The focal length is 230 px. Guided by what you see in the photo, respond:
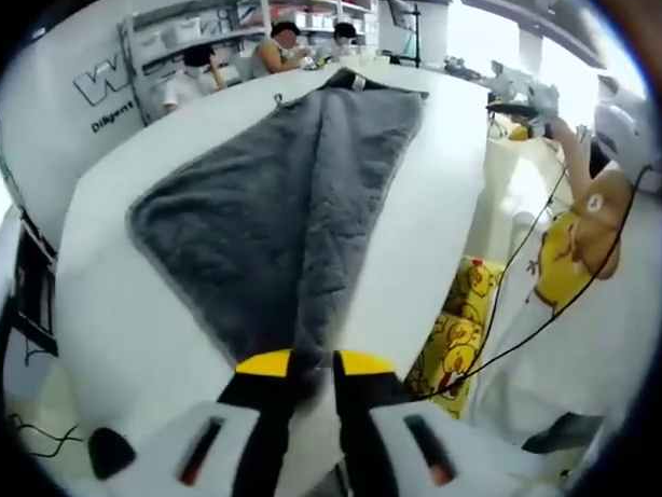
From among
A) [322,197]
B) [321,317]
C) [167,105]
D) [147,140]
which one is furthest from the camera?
[167,105]

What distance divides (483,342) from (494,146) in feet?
10.702

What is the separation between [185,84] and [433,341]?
206.0cm

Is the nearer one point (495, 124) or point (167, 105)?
point (167, 105)

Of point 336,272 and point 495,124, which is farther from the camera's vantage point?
point 495,124

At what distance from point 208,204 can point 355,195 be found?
0.498 ft

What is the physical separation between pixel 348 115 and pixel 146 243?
1.170 ft

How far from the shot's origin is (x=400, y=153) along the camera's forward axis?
10.57 inches

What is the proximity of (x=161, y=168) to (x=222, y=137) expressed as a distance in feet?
0.438

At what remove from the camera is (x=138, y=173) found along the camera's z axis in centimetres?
32.8

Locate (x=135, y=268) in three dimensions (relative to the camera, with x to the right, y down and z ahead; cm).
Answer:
(-20.4, 2.2, 17.0)

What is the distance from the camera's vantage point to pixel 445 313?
0.402 meters

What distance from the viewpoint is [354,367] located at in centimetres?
9.1

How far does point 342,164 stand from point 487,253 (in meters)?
1.388

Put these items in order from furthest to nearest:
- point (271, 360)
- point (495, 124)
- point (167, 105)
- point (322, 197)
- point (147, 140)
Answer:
point (495, 124) → point (167, 105) → point (147, 140) → point (322, 197) → point (271, 360)

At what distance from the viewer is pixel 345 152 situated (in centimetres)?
26.6

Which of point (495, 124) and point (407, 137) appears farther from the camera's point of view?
point (495, 124)

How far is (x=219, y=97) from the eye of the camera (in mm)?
772

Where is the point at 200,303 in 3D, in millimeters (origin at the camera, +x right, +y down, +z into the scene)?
(-98, 42, 146)

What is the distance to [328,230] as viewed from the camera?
17.7cm

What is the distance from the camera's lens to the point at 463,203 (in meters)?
0.206

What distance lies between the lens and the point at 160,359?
0.116 m

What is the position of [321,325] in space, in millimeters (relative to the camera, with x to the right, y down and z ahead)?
(-5, 46, 131)
